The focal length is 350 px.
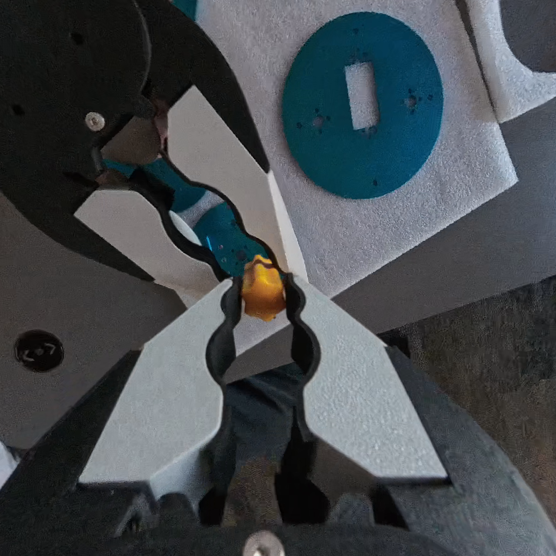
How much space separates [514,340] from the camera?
3.807ft

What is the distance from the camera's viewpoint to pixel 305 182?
0.892 feet

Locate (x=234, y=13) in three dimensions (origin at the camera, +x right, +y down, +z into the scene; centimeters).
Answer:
(-3.0, -17.1, 24.6)

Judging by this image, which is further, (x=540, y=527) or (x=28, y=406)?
(x=28, y=406)

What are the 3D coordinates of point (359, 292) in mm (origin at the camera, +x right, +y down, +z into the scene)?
(67, 14, 296)

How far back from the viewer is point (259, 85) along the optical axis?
0.256 m

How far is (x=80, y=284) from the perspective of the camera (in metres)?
0.258

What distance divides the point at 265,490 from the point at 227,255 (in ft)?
3.707

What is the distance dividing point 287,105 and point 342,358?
0.220 m

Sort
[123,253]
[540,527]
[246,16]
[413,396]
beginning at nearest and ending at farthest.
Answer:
[540,527], [413,396], [123,253], [246,16]

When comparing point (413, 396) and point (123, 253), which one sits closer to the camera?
point (413, 396)

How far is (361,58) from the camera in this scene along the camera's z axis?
26.2 cm

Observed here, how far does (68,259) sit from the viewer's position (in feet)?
0.835

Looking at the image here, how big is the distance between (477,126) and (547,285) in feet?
3.672

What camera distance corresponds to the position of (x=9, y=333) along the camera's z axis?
0.838ft

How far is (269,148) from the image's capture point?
0.264 m

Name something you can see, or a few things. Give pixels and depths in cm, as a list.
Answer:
- white foam sheet (416, 208): 28.9 cm
- small blue disc (226, 236): 26.5 cm

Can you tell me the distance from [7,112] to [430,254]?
0.286 metres
